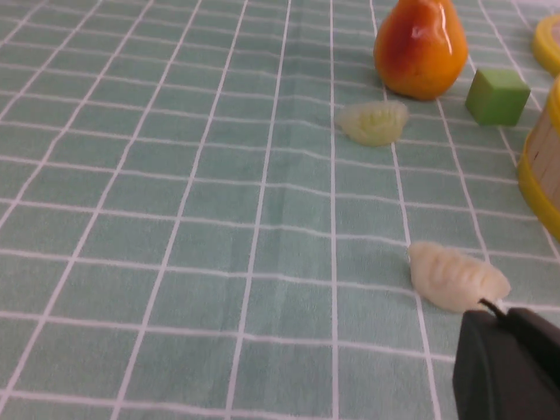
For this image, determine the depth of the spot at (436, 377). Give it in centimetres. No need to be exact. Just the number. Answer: 25
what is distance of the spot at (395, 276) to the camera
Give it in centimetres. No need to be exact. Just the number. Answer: 30
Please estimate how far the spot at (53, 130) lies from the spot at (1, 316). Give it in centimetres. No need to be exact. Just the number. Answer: 16
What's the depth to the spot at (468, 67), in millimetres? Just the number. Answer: 525
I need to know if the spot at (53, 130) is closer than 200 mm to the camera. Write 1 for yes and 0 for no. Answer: 0
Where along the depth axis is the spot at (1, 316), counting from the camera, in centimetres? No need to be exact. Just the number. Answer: 26
